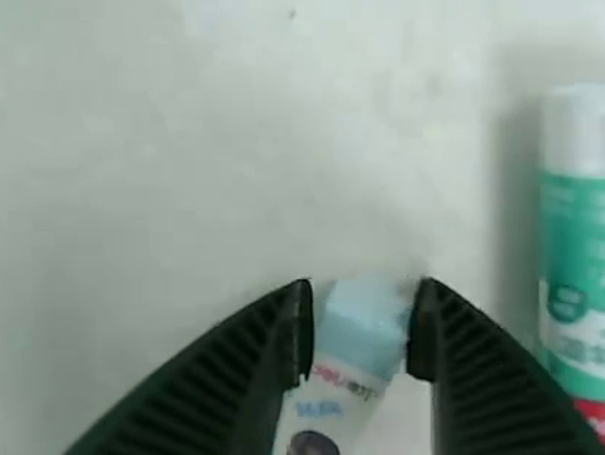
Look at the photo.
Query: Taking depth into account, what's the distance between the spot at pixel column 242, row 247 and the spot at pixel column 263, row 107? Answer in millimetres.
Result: From the spot at pixel column 242, row 247 to the spot at pixel column 263, row 107 it is 33 millimetres.
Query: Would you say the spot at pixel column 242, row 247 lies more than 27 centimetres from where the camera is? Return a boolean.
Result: false
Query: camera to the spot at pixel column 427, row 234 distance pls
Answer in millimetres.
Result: The distance from the camera to the spot at pixel column 427, row 234 is 153 millimetres.
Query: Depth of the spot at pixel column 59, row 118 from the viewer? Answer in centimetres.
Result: In camera coordinates, the spot at pixel column 59, row 118 has a depth of 15.5 centimetres.
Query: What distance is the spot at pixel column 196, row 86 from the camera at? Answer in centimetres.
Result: Measured from the camera, the spot at pixel column 196, row 86 is 14.9 centimetres away.
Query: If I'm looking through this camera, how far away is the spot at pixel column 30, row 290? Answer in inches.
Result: Relative to the camera, the spot at pixel column 30, row 290 sits at a depth of 6.7 inches.
